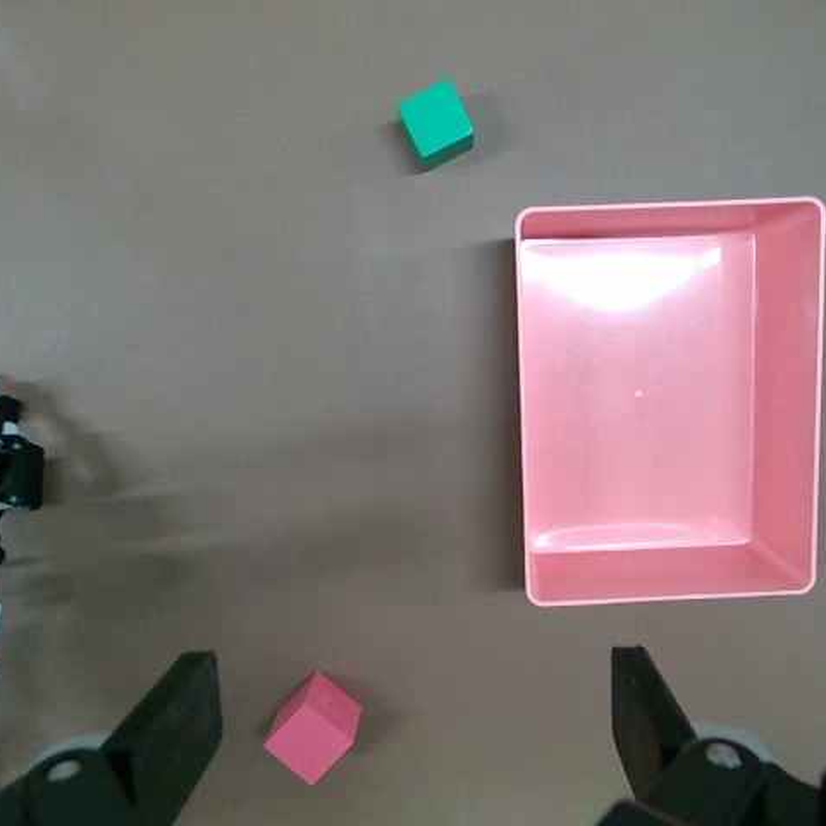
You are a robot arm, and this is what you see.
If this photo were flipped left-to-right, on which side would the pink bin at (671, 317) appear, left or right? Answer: Left.
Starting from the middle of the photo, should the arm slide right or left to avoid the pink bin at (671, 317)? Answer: Left.
